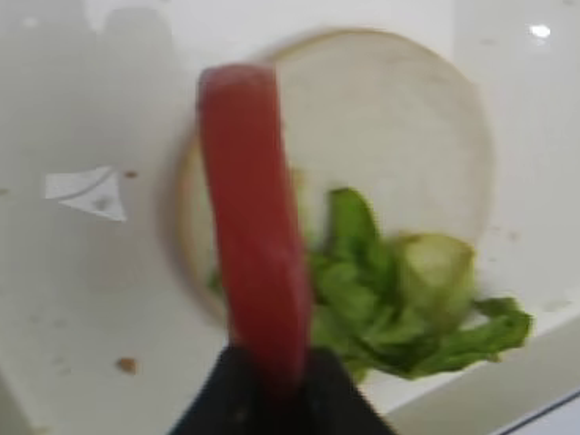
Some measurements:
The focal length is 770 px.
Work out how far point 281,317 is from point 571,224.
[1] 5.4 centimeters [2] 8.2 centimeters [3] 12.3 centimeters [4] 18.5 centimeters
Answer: 4
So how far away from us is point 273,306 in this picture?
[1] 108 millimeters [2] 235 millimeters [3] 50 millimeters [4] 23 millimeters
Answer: 1
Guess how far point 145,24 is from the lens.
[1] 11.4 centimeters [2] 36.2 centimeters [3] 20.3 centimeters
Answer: 3
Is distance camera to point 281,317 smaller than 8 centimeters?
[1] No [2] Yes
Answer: 1
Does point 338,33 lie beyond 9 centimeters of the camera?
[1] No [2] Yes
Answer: 2
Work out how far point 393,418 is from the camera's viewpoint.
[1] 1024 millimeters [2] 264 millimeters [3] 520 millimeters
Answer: 2
